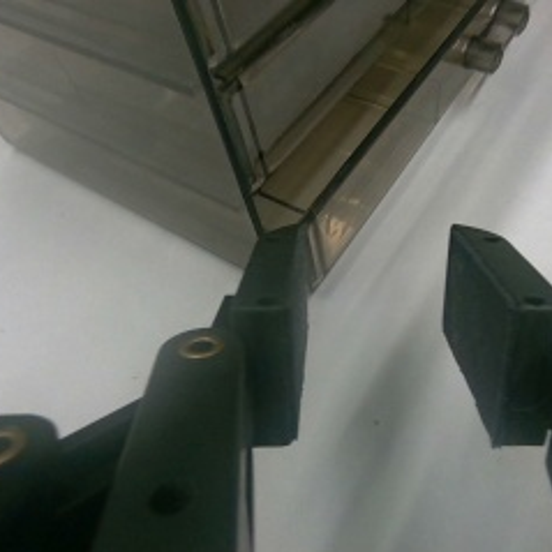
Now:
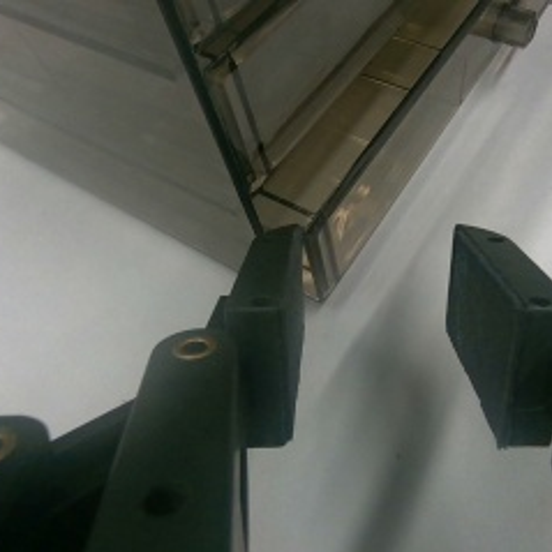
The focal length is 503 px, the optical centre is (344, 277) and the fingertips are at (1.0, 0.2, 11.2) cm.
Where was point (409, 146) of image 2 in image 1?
[391, 156]
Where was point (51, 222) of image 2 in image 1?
[68, 223]
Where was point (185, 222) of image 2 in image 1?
[193, 223]
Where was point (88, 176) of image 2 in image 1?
[103, 181]
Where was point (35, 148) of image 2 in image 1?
[55, 156]
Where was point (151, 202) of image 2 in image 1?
[162, 204]
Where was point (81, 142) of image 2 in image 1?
[101, 149]
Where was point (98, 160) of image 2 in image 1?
[115, 166]
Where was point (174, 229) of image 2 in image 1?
[181, 230]
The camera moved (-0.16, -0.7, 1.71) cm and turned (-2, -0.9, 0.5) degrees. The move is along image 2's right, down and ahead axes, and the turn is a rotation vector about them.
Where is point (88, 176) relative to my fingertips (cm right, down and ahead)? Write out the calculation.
Same point in image 1: (103, 181)
Lens distortion: small
With the camera's turn undone = (103, 181) rotated by (2, 0.9, -0.5) degrees = (110, 166)
Disparity in x = 110 - 88 = 22 px
Pixels from centre = 110 - 344 = -234 px
Depth = (focal length × move right - pixels from centre × move ahead) / disparity = (503 × (-0.16) - (-234) × 1.71) / 22 = (-80.48 - (-400.14)) / 22 = 319.66 / 22 = 14.5 cm
Right of the camera = (x - centre x) × depth / focal length = (88 - 344) × 14.5 / 503 = -7.4 cm
Down from the camera = (y - centre y) × depth / focal length = (176 - 277) × 14.5 / 503 = -2.9 cm
From the fingertips = (right, down, depth) - fingertips = (-7.4, -2.9, 14.5) - (1.0, 0.2, 11.2) = (-8.4, -3.1, 3.3) cm
Between the fingers? no
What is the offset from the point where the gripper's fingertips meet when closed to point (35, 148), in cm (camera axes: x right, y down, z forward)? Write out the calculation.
Same point in image 1: (55, 156)
Lens distortion: small
With the camera's turn undone = (55, 156) rotated by (2, 0.9, -0.5) degrees = (62, 141)
Disparity in x = 62 - 35 = 27 px
Pixels from centre = 62 - 344 = -282 px
Depth = (focal length × move right - pixels from centre × move ahead) / disparity = (503 × (-0.16) - (-282) × 1.71) / 27 = (-80.48 - (-482.22)) / 27 = 401.74 / 27 = 14.9 cm
Right of the camera = (x - centre x) × depth / focal length = (35 - 344) × 14.9 / 503 = -9.2 cm
Down from the camera = (y - centre y) × depth / focal length = (148 - 277) × 14.9 / 503 = -3.8 cm
From the fingertips = (right, down, depth) - fingertips = (-9.2, -3.8, 14.9) - (1.0, 0.2, 11.2) = (-10.2, -4.0, 3.7) cm
Between the fingers? no
